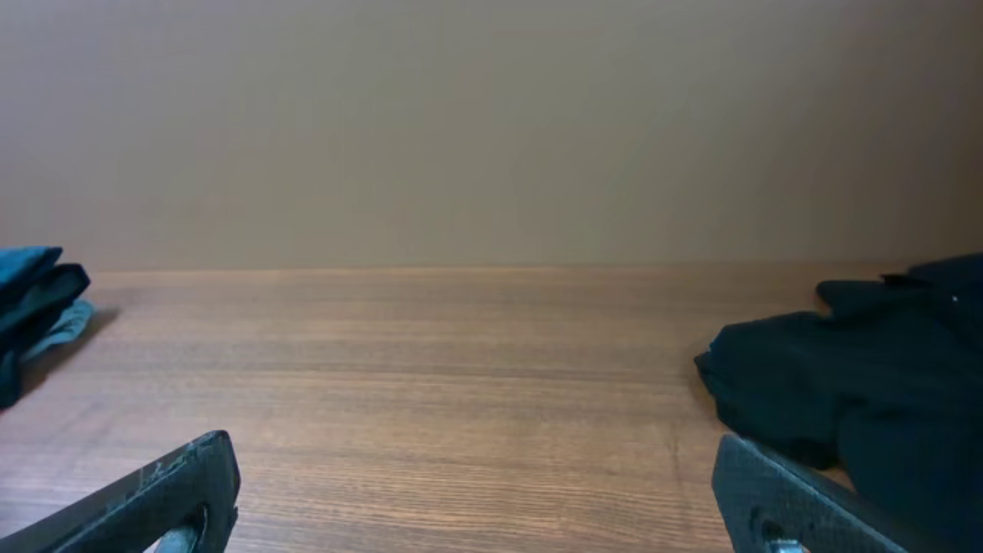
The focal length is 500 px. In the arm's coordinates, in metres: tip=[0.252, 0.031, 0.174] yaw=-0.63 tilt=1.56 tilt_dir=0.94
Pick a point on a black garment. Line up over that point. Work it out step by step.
Black garment: pixel (848, 386)
Going straight down, the gripper lands: below the image
Gap right in the image ~ 0.244 m
Gap up in the image ~ 0.213 m
Image right, in the arm's axes = (cos(yaw), sin(yaw)) = (cos(-0.63), sin(-0.63)) = (0.808, -0.589)
Image up, in the arm's axes = (-sin(yaw), cos(yaw)) = (0.589, 0.808)
Move = gap right * image right + gap up * image up = 0.244 * (0.808, -0.589) + 0.213 * (0.589, 0.808) = (0.323, 0.028) m
New position = tip + move = (0.252, 0.031) + (0.323, 0.028) = (0.575, 0.059) m
Distance to move = sqrt(0.323**2 + 0.028**2) = 0.324 m
Lined up before the move (within 0.02 m)? 0.324 >= 0.02, so no
